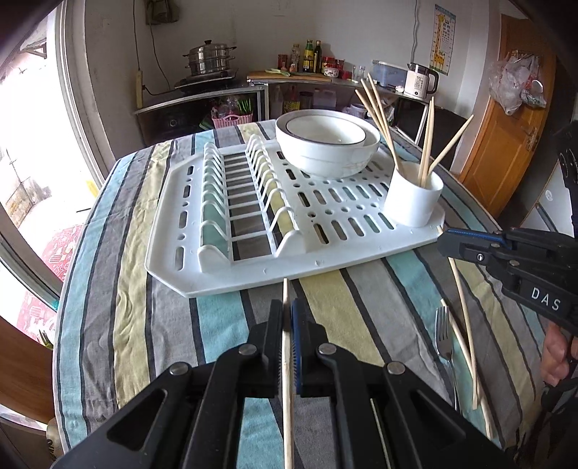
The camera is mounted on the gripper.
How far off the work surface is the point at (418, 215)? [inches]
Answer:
About 1.3 inches
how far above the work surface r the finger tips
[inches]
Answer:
About 2.6 inches
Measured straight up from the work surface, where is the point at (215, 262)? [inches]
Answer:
About 0.8 inches
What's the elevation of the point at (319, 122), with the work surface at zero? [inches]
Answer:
About 2.7 inches
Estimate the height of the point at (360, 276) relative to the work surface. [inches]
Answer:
About 0.0 inches
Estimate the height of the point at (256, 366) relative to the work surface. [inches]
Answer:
About 4.1 inches
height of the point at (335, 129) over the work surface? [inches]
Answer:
About 2.4 inches
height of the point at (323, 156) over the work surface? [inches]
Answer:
About 2.4 inches
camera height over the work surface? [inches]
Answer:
About 7.5 inches
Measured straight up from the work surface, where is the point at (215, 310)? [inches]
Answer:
About 0.0 inches
